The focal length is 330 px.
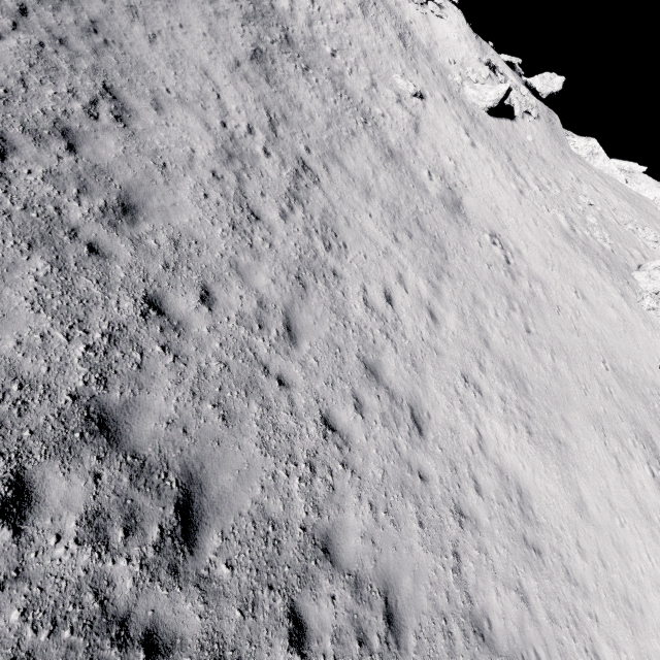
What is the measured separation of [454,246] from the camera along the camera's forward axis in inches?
575

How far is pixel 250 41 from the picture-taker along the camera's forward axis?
44.3 feet

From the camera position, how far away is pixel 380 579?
19.9 ft

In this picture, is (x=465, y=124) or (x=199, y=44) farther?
(x=465, y=124)

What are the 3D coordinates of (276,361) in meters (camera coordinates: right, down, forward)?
(-1.13, 0.67, 7.02)

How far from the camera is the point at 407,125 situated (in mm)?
18719

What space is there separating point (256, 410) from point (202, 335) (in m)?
1.75

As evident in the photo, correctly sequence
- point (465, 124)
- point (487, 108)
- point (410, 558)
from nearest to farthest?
point (410, 558) → point (465, 124) → point (487, 108)

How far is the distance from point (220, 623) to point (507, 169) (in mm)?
28674

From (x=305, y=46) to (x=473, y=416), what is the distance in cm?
1868

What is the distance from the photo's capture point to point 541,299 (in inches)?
627

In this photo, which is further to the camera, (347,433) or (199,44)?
(199,44)

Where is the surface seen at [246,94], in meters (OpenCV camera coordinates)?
(-2.92, -8.30, 11.62)

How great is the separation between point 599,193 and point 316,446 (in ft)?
131

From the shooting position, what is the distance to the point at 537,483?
396 inches

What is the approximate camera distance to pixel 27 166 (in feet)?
18.7

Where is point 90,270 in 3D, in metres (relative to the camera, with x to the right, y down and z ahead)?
(-4.02, -0.99, 5.54)

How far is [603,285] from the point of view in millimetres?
20125

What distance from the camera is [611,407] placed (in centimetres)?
1398

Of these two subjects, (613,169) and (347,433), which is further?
(613,169)

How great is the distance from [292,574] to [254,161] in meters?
10.4

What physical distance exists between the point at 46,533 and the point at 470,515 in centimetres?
830

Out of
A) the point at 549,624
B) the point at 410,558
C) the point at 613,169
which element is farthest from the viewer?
the point at 613,169
